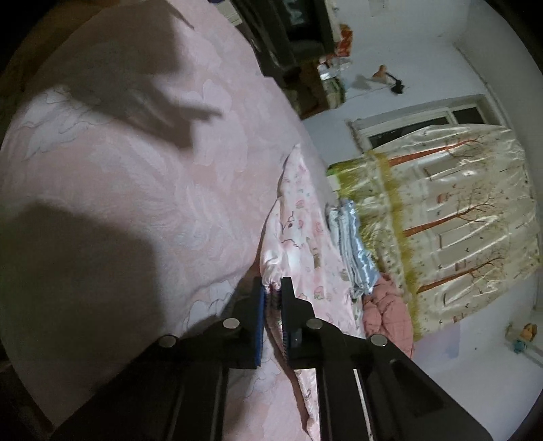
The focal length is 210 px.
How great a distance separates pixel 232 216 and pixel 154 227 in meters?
0.06

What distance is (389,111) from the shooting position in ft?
4.15

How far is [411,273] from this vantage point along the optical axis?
117.9 centimetres

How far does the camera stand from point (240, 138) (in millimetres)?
168

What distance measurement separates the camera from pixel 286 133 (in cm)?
37.7

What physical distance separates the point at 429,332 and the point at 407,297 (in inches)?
17.33

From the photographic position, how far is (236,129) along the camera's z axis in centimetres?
16.6

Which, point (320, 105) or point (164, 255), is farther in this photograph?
point (320, 105)

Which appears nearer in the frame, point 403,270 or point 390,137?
point 403,270

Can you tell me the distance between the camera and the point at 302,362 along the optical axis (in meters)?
0.07

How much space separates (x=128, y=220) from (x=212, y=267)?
0.162 ft

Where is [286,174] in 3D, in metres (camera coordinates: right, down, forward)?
(0.020, -0.071, 0.266)

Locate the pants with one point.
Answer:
(299, 234)

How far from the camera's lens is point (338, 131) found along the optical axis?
1.42 m

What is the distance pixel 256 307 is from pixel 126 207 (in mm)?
72

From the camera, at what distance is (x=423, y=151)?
107.7cm

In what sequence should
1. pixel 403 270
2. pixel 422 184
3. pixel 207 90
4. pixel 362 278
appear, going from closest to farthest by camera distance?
pixel 207 90 → pixel 362 278 → pixel 422 184 → pixel 403 270

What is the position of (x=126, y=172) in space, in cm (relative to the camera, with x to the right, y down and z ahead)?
(-5.9, -2.3, 6.7)
